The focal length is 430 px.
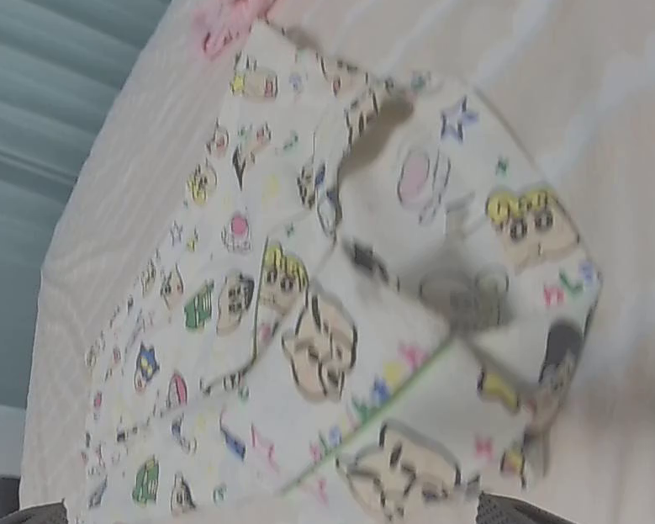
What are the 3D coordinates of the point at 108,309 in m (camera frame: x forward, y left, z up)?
(0.632, 0.345, -0.074)

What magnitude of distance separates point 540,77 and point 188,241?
349mm

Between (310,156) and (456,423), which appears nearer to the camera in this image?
(456,423)

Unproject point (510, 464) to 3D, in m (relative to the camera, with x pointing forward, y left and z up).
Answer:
(0.146, -0.069, -0.072)

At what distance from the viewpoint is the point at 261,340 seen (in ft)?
0.928

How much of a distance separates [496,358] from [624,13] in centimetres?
17.1

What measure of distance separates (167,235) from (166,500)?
0.288 meters

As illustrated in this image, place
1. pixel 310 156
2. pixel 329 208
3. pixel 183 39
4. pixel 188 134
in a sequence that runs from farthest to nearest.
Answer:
pixel 183 39 → pixel 188 134 → pixel 310 156 → pixel 329 208

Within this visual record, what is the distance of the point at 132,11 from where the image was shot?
1.286 meters

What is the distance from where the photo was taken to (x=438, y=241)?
0.717ft

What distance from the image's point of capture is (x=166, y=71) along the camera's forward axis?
0.816 m

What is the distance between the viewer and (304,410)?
18.8cm

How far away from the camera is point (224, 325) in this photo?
0.325 metres

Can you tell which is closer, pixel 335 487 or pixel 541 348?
pixel 541 348

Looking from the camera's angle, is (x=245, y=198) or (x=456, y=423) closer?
(x=456, y=423)

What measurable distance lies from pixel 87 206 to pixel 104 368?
2.156ft

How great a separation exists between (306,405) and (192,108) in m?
0.532

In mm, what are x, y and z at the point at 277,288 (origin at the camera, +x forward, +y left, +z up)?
(283, 32, -17)

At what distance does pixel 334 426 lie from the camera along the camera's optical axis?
0.173 metres

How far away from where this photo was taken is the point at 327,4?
380 millimetres

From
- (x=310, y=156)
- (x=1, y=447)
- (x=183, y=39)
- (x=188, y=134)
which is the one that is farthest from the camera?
(x=1, y=447)

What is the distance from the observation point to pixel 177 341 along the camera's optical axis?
396 millimetres

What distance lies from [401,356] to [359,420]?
3.3cm
